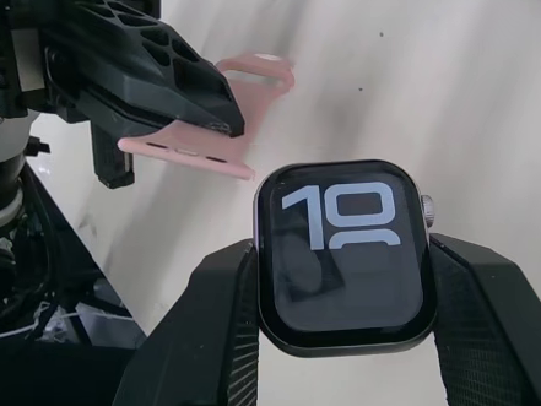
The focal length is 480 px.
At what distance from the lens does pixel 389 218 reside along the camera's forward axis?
0.10 metres

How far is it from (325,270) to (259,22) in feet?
0.80

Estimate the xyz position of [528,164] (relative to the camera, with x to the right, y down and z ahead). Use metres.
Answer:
(0.091, -0.013, 0.166)

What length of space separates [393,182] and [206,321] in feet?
0.17

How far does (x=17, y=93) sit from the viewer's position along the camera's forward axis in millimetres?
140

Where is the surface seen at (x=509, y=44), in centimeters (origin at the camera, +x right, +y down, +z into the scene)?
(9.1, -6.0, 17.8)

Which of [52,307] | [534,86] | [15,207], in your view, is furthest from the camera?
[52,307]

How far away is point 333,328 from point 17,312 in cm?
31.7

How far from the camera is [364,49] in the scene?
0.763ft

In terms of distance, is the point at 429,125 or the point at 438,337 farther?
the point at 429,125

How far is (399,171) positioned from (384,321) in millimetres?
32

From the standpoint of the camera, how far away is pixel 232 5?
0.33m

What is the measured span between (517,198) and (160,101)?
12.6 centimetres

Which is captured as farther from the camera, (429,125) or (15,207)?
(15,207)

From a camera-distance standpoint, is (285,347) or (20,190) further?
(20,190)

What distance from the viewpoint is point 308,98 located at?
0.26m

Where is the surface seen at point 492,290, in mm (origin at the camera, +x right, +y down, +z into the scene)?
(34, 13, 71)

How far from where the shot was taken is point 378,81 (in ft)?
0.73

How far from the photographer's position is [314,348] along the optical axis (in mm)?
89

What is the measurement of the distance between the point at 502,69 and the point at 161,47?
0.422 ft

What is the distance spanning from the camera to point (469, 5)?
0.19 metres

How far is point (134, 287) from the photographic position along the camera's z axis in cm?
35.1

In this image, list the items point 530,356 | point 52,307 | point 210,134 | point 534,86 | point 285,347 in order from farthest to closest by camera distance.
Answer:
1. point 52,307
2. point 534,86
3. point 210,134
4. point 285,347
5. point 530,356
